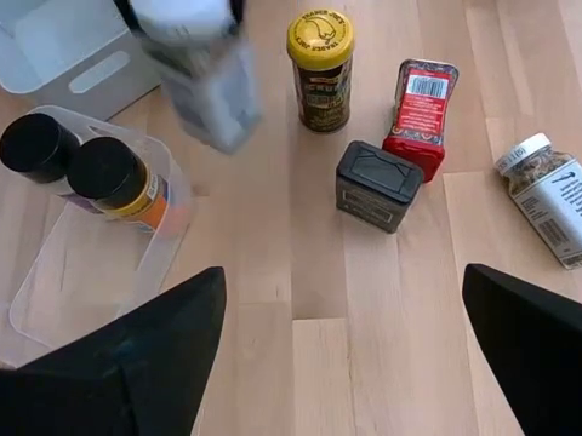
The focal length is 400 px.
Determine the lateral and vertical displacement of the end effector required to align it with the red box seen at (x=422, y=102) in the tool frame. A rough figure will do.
8cm to the right and 3cm up.
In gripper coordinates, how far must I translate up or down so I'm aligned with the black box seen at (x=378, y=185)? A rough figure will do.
Move 2cm down.
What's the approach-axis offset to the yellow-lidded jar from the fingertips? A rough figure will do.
Approximately 21cm.
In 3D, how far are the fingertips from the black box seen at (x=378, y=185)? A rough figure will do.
I estimate 18cm.
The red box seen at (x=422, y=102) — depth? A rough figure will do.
Close to 31cm.
